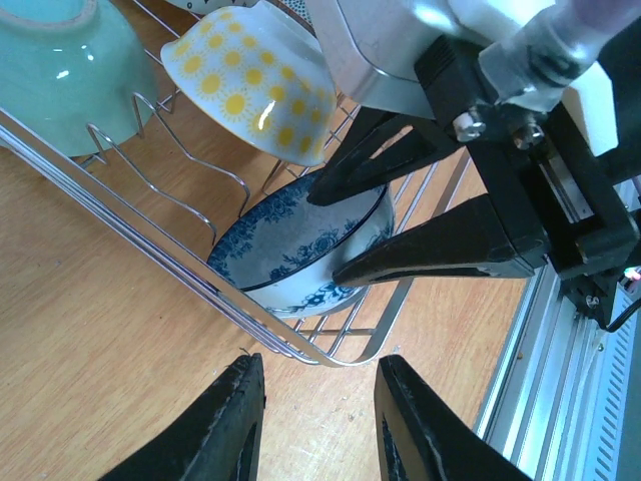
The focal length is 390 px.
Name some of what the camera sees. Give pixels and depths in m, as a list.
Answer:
- yellow-patterned bowl [255, 80]: 0.206 m
- celadon bowl [60, 60]: 0.202 m

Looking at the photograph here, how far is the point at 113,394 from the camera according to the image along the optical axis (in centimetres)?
23.1

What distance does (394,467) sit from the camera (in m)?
0.082

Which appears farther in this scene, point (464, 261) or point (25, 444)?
point (25, 444)

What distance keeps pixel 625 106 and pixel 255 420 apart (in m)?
0.132

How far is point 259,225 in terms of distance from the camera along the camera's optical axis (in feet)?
0.866

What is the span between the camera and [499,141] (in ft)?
0.378

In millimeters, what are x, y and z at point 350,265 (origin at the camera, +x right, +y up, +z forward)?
(14, -12, 166)

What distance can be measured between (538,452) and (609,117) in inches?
13.67

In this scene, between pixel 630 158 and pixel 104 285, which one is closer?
pixel 630 158

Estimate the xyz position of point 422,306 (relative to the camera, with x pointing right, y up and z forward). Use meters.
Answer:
(0.094, -0.062, 0.352)

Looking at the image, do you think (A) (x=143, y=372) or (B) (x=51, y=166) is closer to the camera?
(B) (x=51, y=166)

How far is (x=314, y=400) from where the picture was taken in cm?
28.1

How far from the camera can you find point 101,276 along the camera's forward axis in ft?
0.818

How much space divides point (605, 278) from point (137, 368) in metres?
0.508

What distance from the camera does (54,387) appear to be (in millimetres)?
220

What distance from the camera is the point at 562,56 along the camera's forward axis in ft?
0.269

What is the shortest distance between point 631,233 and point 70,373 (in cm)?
27.0
